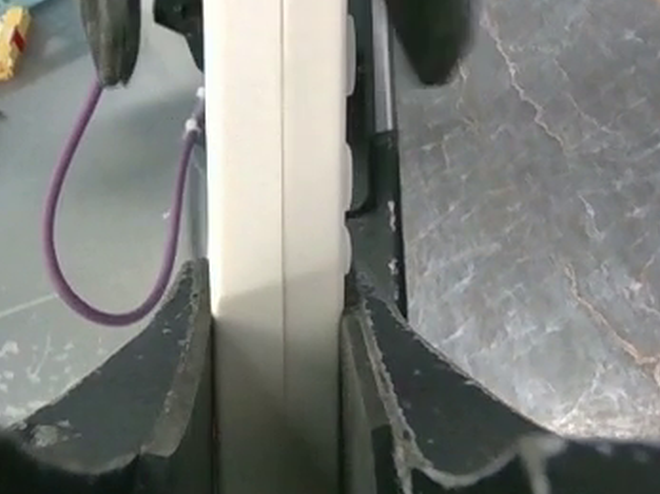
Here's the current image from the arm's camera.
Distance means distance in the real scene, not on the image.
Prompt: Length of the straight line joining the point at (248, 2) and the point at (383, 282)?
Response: Close to 333 mm.

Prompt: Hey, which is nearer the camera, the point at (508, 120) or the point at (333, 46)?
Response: The point at (333, 46) is closest.

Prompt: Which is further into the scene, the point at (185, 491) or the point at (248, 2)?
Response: Farther: the point at (248, 2)

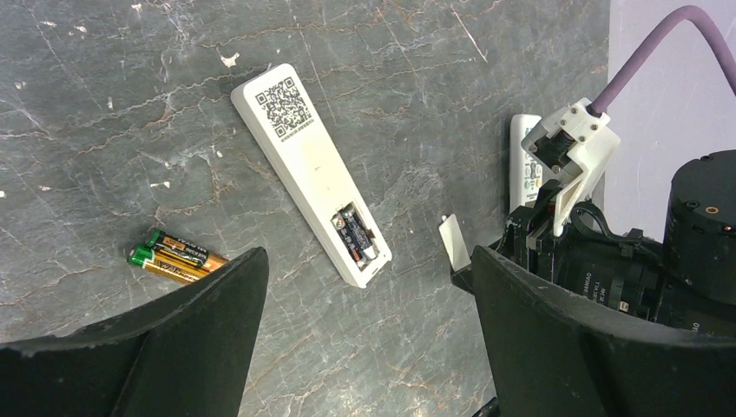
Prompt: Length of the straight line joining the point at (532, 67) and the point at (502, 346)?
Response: Close to 396 mm.

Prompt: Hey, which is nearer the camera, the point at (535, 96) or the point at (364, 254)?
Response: The point at (364, 254) is closest.

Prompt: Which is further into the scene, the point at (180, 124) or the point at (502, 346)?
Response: Farther: the point at (180, 124)

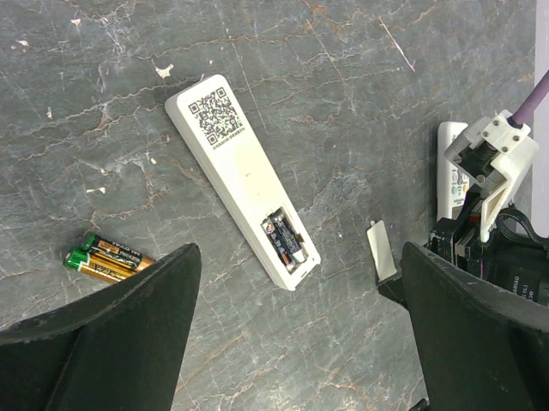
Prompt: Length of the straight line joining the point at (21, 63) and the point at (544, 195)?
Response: Close to 715 mm.

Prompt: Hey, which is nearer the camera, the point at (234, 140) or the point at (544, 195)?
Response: The point at (234, 140) is closest.

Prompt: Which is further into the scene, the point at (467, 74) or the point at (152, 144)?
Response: Farther: the point at (467, 74)

